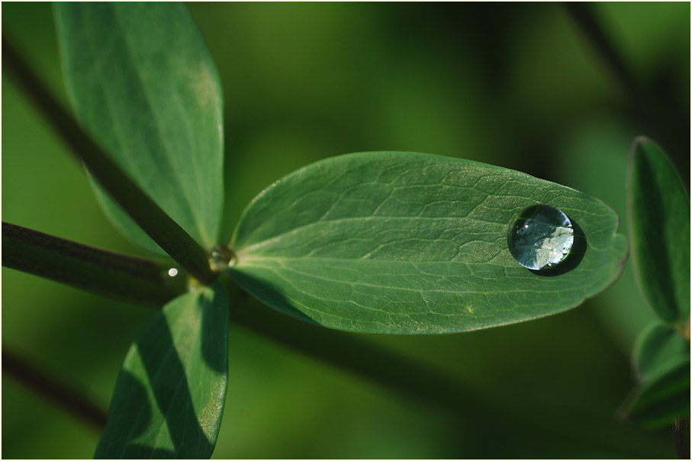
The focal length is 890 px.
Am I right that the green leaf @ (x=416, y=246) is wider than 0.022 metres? no
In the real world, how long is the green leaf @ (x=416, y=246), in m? 0.023 metres
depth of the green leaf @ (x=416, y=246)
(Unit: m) 0.053 metres
